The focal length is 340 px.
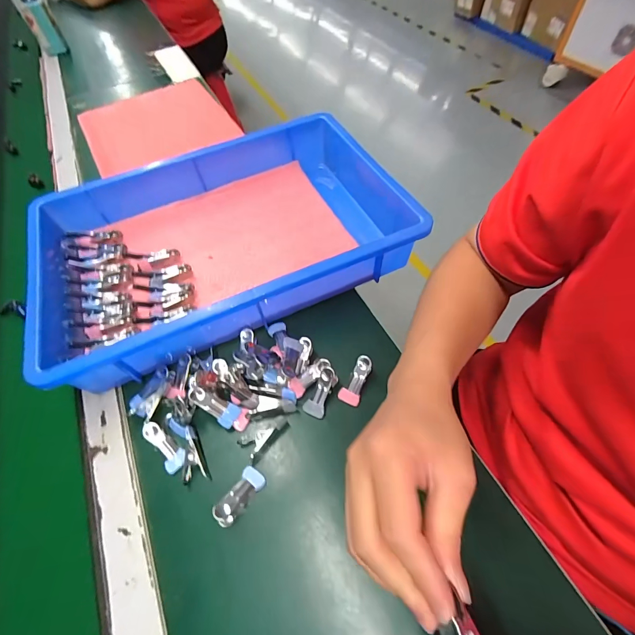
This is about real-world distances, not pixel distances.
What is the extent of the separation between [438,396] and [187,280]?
33.4cm

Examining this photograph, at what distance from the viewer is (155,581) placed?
282 mm

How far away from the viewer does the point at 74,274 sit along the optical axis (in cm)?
42.8

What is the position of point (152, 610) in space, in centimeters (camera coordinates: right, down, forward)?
(-13.3, 23.5, 27.1)

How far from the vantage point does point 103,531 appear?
12.01 inches

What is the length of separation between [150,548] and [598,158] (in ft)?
1.46

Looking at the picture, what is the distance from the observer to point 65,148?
63.6 centimetres

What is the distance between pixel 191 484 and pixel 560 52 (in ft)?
7.60

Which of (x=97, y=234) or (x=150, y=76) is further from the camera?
(x=150, y=76)

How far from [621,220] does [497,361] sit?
23.5 centimetres

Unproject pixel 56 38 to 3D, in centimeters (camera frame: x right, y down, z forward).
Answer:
(-66.6, -71.0, 85.9)

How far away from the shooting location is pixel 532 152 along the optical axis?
0.27 metres

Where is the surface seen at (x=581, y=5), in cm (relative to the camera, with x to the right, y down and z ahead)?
(116.3, -137.7, 148.7)

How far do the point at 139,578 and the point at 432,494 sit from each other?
0.849ft

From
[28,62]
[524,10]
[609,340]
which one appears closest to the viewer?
[609,340]

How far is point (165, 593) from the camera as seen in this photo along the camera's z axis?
28.0 centimetres

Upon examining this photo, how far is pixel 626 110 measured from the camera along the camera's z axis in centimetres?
19.2

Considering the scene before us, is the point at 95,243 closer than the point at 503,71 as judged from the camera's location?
Yes

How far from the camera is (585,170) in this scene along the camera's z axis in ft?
0.70

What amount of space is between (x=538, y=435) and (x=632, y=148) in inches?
10.41

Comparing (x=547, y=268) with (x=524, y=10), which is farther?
(x=524, y=10)

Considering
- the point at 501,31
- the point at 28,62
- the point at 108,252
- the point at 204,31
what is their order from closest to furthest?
the point at 108,252 < the point at 28,62 < the point at 204,31 < the point at 501,31

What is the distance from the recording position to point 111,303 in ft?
1.34
